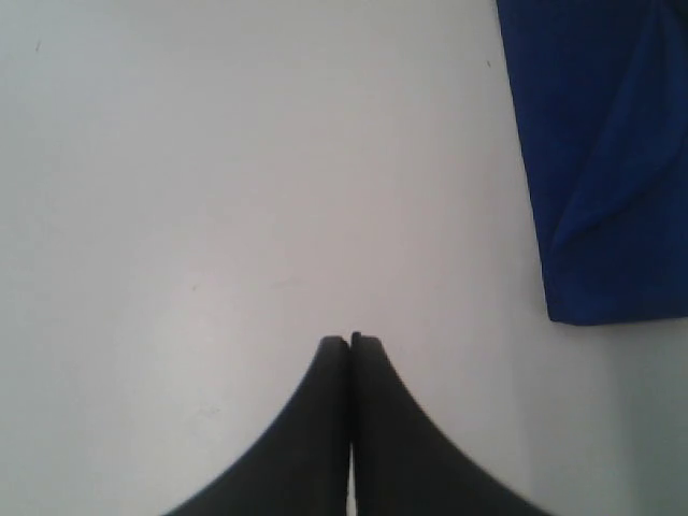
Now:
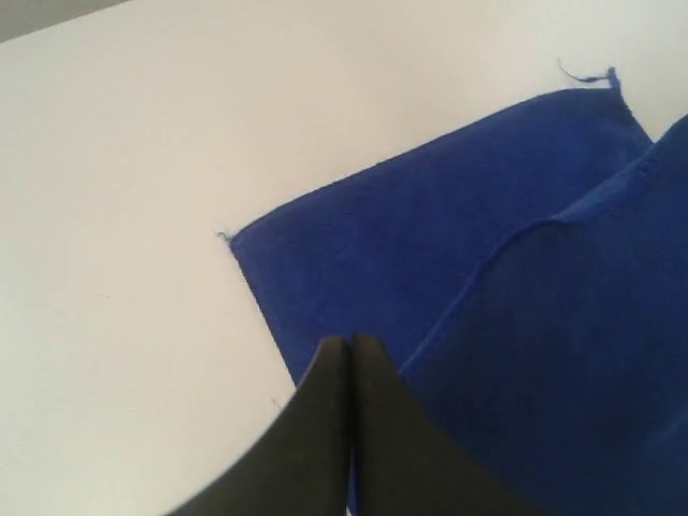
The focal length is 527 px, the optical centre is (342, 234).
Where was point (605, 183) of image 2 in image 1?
out of view
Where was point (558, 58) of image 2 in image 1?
out of view
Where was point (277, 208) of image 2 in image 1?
out of view
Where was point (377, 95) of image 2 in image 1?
out of view
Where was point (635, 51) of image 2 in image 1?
out of view
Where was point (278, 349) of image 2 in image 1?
[504, 41]
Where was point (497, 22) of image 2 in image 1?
out of view
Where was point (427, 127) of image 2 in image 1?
out of view
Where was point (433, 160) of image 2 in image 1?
out of view
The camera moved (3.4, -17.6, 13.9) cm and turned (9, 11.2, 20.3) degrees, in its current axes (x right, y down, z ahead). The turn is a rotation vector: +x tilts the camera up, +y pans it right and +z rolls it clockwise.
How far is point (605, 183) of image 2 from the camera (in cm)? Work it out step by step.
Same point in image 1: out of view, so can't triangulate
Estimated depth ≈ 34.9 cm
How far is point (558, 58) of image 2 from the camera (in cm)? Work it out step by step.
Same point in image 1: out of view, so can't triangulate
Estimated depth ≈ 41.4 cm
